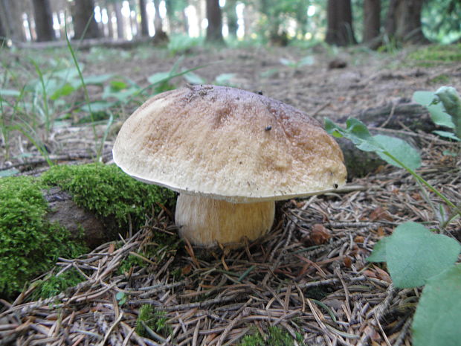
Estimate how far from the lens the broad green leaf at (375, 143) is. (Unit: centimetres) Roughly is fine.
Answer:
21cm
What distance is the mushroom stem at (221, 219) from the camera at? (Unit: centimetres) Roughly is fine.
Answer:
23cm
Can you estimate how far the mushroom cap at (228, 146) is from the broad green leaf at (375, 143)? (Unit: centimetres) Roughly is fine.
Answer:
9cm
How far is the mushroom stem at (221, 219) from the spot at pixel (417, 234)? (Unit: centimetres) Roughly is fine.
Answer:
11cm
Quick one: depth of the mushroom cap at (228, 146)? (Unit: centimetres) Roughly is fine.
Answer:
19cm
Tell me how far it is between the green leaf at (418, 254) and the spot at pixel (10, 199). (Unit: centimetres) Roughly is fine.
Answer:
22cm
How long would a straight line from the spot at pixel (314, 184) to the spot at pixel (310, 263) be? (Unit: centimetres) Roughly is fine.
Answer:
7cm
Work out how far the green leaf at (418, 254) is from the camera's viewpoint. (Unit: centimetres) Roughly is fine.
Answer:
18cm
